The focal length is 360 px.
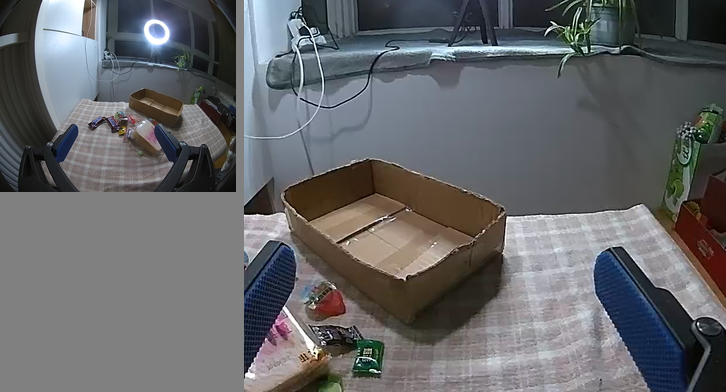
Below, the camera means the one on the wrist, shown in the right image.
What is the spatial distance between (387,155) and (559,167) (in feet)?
1.42

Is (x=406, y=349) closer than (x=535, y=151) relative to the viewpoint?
Yes

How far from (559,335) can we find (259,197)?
0.88m

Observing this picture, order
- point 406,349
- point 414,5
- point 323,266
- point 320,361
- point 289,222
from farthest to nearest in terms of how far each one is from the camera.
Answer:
point 414,5 > point 289,222 > point 323,266 > point 406,349 > point 320,361

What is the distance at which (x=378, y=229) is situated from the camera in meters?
0.47

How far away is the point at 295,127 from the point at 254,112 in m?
0.12

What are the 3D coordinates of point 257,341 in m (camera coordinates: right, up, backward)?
(-0.060, -0.043, -0.079)

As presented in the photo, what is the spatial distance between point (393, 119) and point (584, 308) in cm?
64.3

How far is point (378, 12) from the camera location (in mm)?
1393

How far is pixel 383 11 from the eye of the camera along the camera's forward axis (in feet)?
4.57

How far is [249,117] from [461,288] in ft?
2.36

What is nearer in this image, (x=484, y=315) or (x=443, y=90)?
(x=484, y=315)

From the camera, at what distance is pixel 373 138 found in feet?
2.78

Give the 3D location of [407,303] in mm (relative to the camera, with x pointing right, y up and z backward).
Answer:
(-68, -99, -314)

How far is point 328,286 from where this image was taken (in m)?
0.35

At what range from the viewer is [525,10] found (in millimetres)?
1411

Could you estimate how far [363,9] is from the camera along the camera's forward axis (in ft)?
4.52

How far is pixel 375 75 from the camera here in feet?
2.54

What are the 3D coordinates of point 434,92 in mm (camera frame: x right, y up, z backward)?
(-116, 236, -804)

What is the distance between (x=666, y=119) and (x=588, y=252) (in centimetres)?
61.1

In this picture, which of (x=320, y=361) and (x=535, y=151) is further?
(x=535, y=151)

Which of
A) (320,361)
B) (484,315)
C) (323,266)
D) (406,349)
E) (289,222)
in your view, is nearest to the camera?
(320,361)

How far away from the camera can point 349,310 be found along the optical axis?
34.6 centimetres
